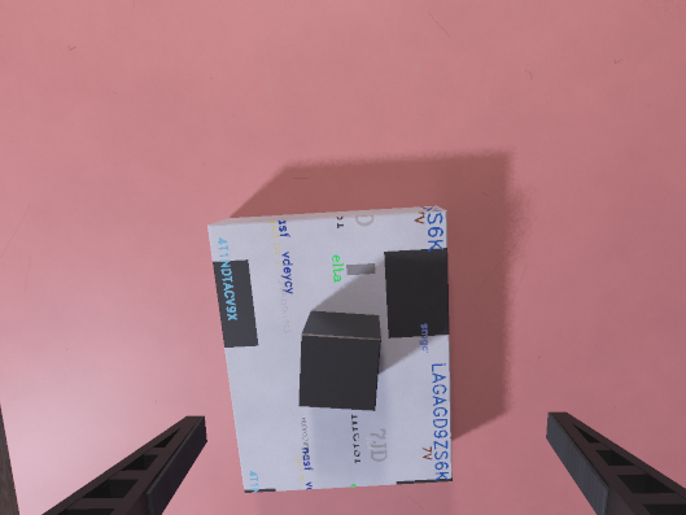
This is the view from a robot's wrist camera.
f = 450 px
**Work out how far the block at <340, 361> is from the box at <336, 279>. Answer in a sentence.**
I'd say 4.9cm.

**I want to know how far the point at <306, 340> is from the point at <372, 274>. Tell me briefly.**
Around 5.5cm.

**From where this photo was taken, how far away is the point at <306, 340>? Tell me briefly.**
Roughly 21.4cm from the viewpoint.

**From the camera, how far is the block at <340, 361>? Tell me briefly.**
About 21.5cm.

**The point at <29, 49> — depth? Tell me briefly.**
27.0cm or so.

